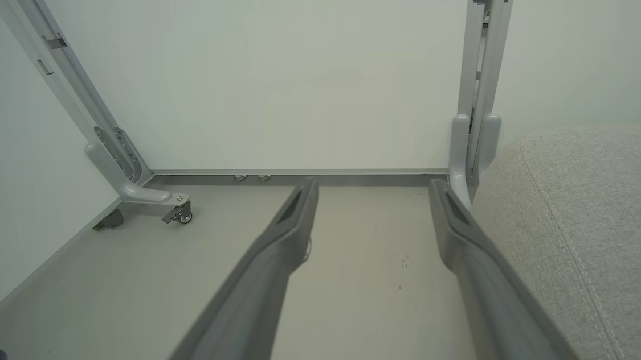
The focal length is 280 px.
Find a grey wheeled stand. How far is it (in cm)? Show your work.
Position in the image: (133, 193)
Edges: (90, 158), (191, 218)
Span in pixels = √((191 − 90)² + (218 − 158)²) = 117 px
Physical span ≈ 29.7 cm
Depth = focal length × physical span / span in pixels = 280 × 29.7 / 117 = 71.1 cm
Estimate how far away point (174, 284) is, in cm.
63.8
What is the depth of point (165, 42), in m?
0.641
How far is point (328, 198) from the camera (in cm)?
81.7
